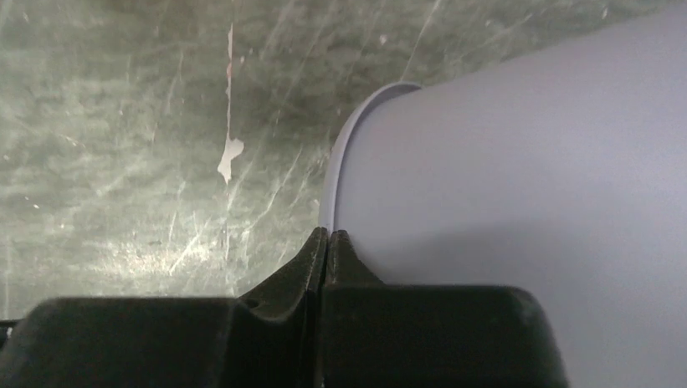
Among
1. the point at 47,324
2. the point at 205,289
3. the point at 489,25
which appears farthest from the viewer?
the point at 489,25

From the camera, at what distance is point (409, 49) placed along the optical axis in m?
0.297

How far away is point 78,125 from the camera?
246 mm

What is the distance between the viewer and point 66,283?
260 millimetres

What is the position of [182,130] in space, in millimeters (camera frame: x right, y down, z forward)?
(-117, -46, 263)

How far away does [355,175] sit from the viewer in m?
0.160

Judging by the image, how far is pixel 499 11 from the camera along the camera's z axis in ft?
1.023

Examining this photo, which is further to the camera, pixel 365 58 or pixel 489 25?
pixel 489 25

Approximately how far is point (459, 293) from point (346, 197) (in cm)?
12.1

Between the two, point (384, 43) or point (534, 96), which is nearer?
point (534, 96)

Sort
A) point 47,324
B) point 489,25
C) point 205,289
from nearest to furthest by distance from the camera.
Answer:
point 47,324, point 205,289, point 489,25

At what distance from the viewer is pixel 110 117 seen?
250mm

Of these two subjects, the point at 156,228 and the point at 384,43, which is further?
the point at 384,43

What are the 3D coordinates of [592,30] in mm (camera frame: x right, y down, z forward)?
(239, -156, 341)

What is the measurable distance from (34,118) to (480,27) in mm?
344

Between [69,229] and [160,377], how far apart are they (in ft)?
0.941

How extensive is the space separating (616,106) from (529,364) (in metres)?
0.098

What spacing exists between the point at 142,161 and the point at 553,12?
370 mm

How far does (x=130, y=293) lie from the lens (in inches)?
10.70

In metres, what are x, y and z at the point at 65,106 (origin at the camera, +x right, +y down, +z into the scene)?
(-0.187, -0.059, 0.243)

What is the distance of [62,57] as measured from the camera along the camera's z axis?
0.238 meters

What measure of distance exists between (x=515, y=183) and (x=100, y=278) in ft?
0.934

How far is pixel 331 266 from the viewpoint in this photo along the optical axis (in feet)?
0.331
